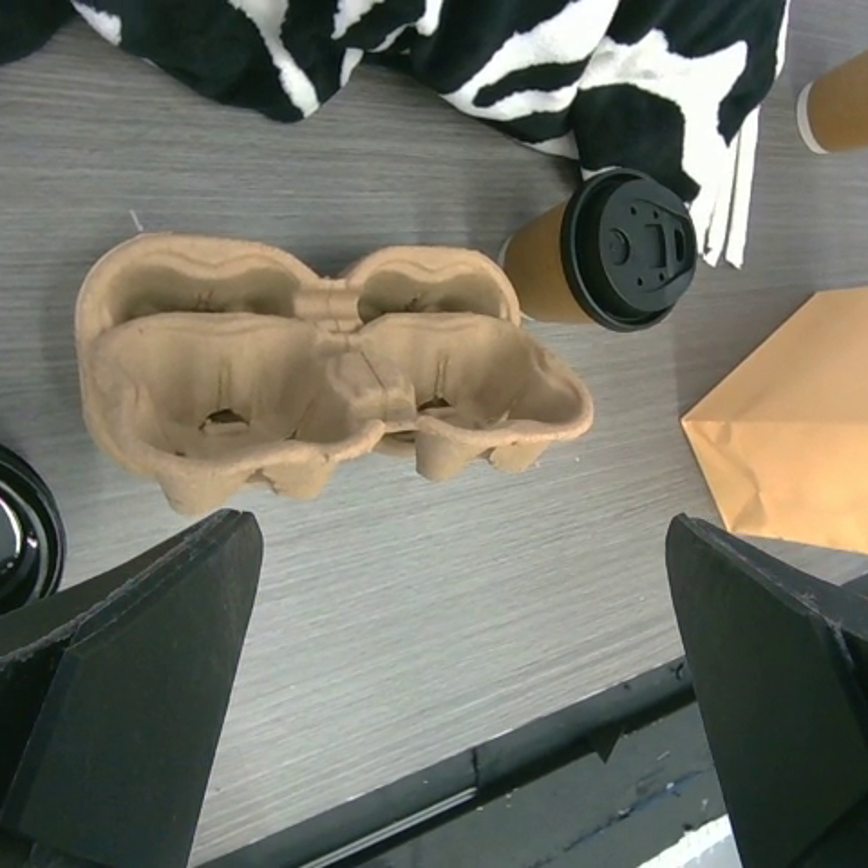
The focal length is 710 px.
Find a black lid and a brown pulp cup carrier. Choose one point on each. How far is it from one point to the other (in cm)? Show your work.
Black lid: pixel (630, 235), depth ≈ 37.9 cm
Brown pulp cup carrier: pixel (235, 369), depth ≈ 31.1 cm
Offset in the image plane ≈ 20.3 cm
Depth offset = 37.9 - 31.1 = 6.8 cm
Distance = √(offset in the image plane² + depth offset²) = √(20.3² + 6.8²) = 21.4 cm
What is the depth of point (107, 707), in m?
0.087
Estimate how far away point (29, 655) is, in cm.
7.2
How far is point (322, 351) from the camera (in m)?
0.323
